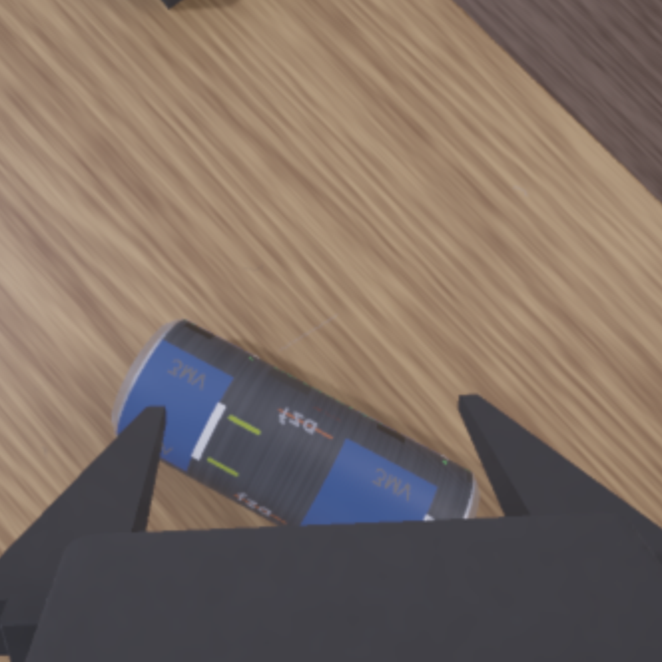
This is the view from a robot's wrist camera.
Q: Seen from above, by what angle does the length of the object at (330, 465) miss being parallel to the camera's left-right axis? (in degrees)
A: 28
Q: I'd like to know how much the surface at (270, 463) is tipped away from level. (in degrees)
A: 12
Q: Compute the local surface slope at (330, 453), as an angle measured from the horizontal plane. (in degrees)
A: 17
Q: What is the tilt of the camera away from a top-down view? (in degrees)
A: 7
